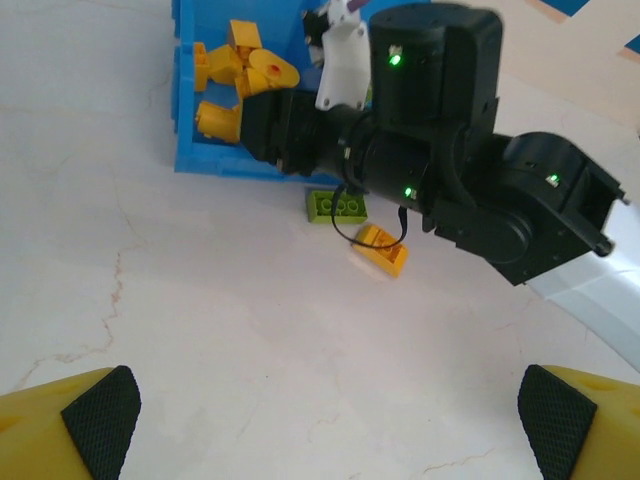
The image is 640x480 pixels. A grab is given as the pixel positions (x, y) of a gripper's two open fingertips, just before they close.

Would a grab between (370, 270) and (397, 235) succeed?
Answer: Yes

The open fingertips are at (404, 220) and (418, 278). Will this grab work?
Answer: No

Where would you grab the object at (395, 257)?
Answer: [[371, 275], [389, 227]]

